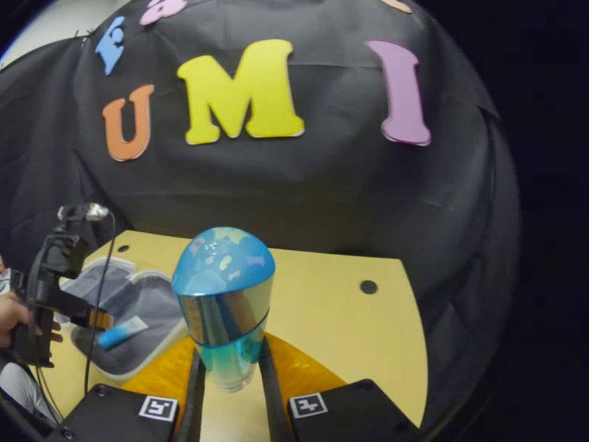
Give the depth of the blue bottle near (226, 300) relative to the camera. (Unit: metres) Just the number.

0.073

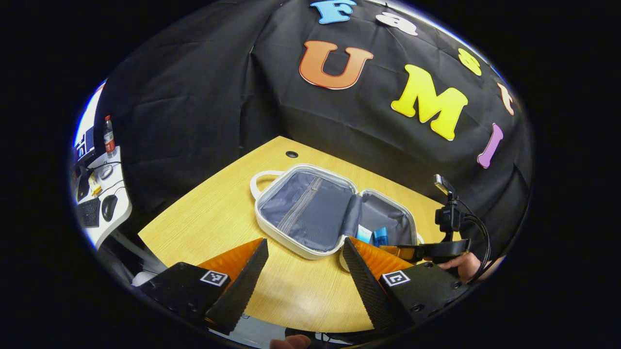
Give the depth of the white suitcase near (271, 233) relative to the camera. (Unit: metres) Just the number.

0.282

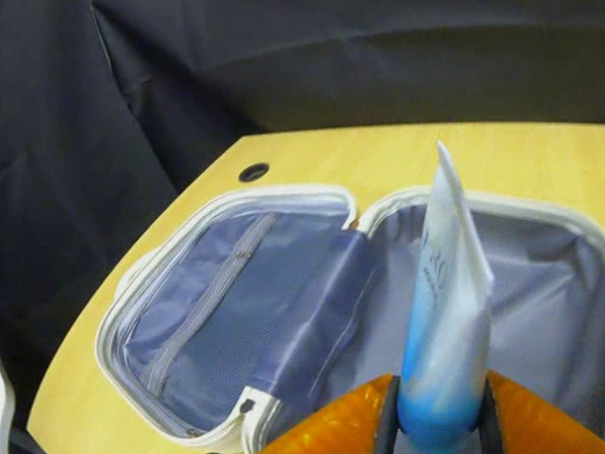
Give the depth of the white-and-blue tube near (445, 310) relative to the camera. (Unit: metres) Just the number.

0.097

